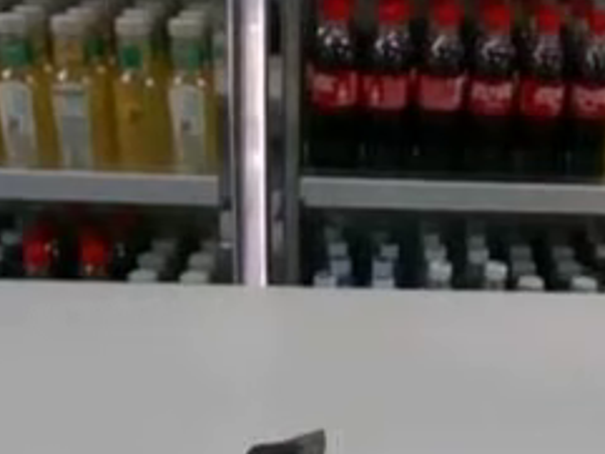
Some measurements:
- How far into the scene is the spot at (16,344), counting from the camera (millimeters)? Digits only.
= 551
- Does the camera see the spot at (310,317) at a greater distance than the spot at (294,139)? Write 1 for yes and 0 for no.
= 0
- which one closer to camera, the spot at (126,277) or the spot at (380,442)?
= spot at (380,442)
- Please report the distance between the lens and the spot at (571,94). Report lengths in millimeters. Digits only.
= 1108
